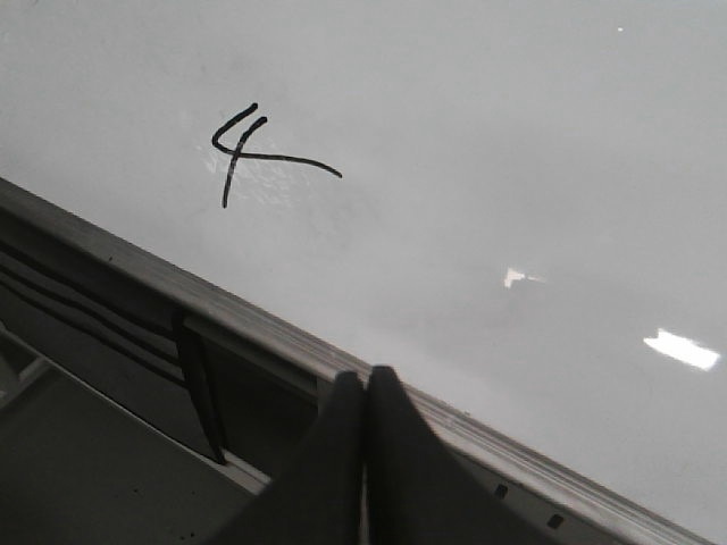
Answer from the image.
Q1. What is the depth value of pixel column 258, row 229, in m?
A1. About 0.331 meters from the camera.

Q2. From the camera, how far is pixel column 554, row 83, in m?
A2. Maybe 0.270 meters.

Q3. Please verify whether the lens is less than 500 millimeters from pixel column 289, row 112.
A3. Yes.

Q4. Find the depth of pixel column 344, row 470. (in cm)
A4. That's 7.7 centimeters.

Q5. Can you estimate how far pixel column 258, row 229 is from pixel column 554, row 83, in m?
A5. 0.180 meters

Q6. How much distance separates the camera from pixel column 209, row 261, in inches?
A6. 13.5 inches, roughly.

